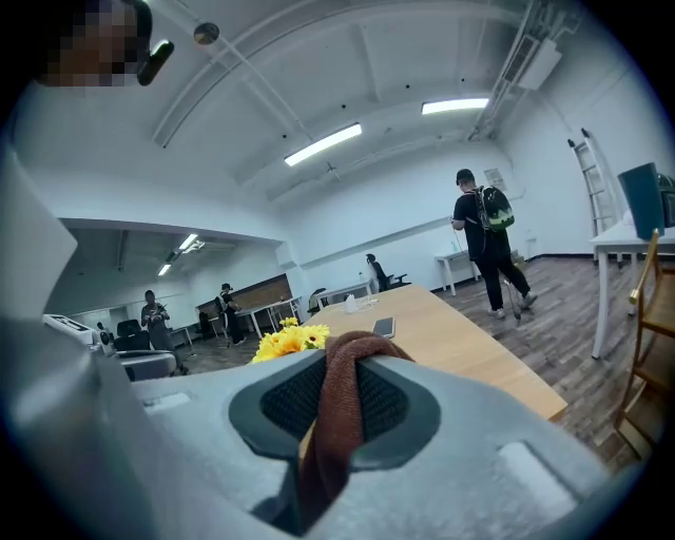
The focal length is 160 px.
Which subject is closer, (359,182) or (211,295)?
(359,182)

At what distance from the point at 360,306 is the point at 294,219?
3331mm

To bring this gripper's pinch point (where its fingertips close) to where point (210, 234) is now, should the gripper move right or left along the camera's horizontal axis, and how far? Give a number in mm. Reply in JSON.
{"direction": "left", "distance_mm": 2002}

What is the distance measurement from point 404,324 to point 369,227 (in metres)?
2.991

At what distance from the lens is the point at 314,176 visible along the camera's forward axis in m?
3.072

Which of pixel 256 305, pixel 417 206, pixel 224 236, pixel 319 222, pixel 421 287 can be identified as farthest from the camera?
pixel 256 305

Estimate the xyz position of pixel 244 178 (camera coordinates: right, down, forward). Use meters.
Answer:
(-1.836, -1.787, 2.527)

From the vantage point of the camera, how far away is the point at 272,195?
10.989 ft

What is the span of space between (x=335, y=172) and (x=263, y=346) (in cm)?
350.0

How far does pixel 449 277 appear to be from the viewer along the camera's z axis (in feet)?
8.072

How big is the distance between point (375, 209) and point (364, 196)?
0.379m

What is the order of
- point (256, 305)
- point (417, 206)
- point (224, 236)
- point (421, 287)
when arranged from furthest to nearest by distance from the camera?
point (256, 305) → point (417, 206) → point (224, 236) → point (421, 287)

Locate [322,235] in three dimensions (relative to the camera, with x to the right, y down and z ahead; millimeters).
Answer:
(-412, -836, 3595)

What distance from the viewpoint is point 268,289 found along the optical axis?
4.194m

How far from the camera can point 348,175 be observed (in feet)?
10.625

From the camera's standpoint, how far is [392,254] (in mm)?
3253

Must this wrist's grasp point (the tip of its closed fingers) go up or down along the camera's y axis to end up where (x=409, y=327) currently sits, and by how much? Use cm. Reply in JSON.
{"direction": "down", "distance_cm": 13.7}

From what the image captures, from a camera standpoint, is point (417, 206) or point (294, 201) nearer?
point (417, 206)

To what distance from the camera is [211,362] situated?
252.0cm

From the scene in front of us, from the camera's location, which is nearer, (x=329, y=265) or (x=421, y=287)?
(x=421, y=287)

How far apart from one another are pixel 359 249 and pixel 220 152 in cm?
321.5

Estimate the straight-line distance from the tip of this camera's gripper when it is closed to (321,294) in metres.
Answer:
2.792

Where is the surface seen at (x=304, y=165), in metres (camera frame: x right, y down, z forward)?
(-0.725, -2.165, 2.831)

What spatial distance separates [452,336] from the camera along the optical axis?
13.84 inches

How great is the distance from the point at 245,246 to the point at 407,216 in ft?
14.335

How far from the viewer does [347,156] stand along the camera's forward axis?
2804mm

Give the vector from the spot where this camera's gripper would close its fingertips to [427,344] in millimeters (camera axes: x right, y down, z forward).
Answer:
(237, 138, 262)
